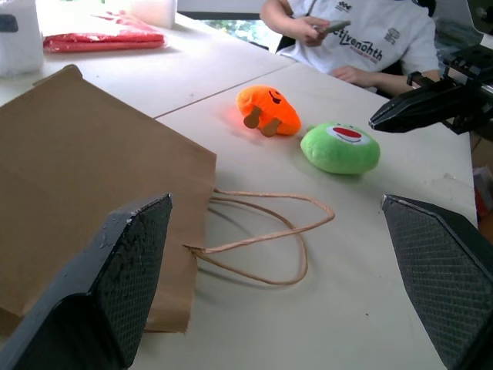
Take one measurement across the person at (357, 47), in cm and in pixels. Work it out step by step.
Physical size ≈ 46.5 cm
Endpoints: (281, 47), (435, 47)
Size in pixels = 435 − 281 = 154 px
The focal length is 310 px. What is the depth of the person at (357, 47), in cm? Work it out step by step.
Distance from the camera = focal length × physical size ÷ size in pixels = 310 × 46.5 ÷ 154 = 93.6 cm
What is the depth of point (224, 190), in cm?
29.0
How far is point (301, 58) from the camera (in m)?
0.983
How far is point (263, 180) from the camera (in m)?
0.319
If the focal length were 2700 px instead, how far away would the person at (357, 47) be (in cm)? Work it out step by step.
Distance from the camera = focal length × physical size ÷ size in pixels = 2700 × 46.5 ÷ 154 = 815.3 cm
